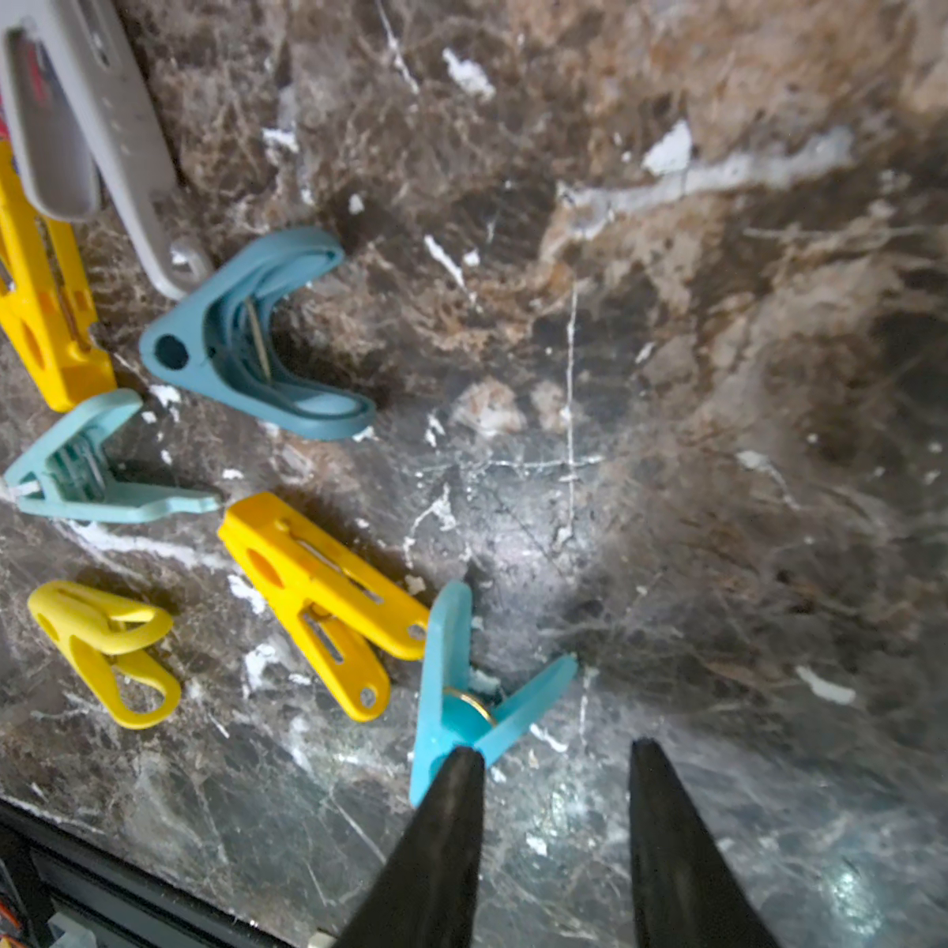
For the gripper to line up with the marble at (843, 429), what vertical move in the gripper's frame is needed? Round it. Answer in a sentence. From the hand camera's perspective, the marble at (843, 429) is offset from the gripper centerline by 2 inches up.
how far sideways is the yellow peg at (47, 314) from the tool tip
Round it. Answer in a sentence. Measured left/right from the fingertips, the yellow peg at (47, 314) sits 5 inches left.
How far apart sideways are the gripper tips and the teal clothespin at (63, 475), and in what direction? Round it. Answer in a sentence. Measured left/right from the fingertips, the teal clothespin at (63, 475) sits 5 inches left.
Vertically, in the tool's frame, how far is it from the tool tip's line to the teal clothespin at (63, 475)? Round it. Answer in a sentence. In the eye-in-hand camera, the up/down gap between the gripper's aim and the teal clothespin at (63, 475) is 1 inch up.
On which side, left or right, of the fingers is the marble at (843, 429)? Tell me briefly. The marble at (843, 429) lies to the gripper's right.
